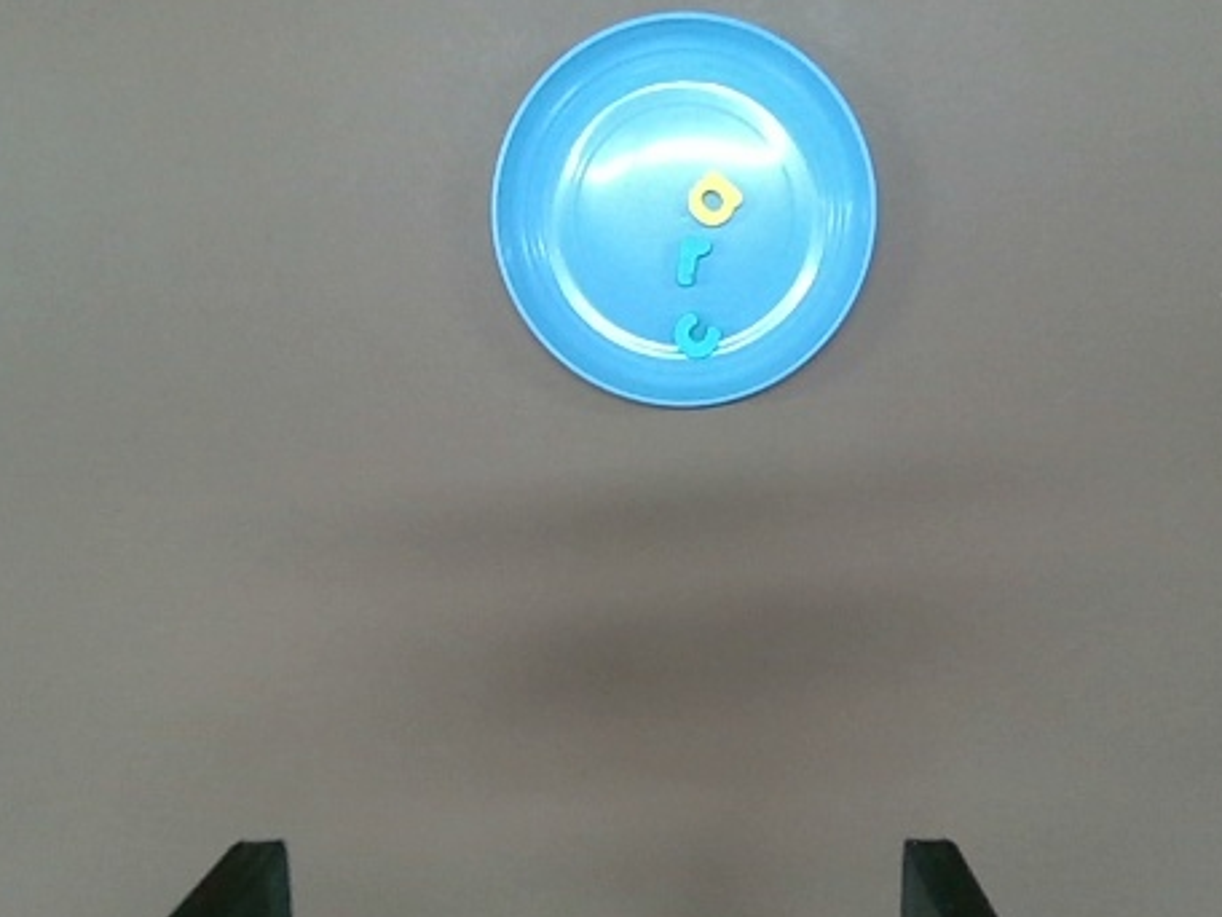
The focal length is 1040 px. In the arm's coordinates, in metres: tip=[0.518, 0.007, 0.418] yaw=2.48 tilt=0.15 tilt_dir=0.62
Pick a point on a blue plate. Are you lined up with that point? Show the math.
Blue plate: at (684, 202)
Spot straight below the gripper: (678, 409)
Offset right in the image ≈ 0.005 m
Offset up in the image ≈ 0.108 m
Image right, in the arm's axes = (cos(yaw), sin(yaw)) = (cos(2.48), sin(2.48)) = (-0.789, 0.614)
Image up, in the arm's axes = (-sin(yaw), cos(yaw)) = (-0.614, -0.789)
Move = offset right * image right + offset up * image up = 0.005 * (-0.789, 0.614) + 0.108 * (-0.614, -0.789) = (-0.070, -0.082) m
Target = tip + move = (0.518, 0.007) + (-0.070, -0.082) = (0.448, -0.075) m
Length of the move = sqrt((-0.070)^2 + (-0.082)^2) = 0.108 m
Lined up (within 0.02 m)? 0.108 >= 0.02, so no
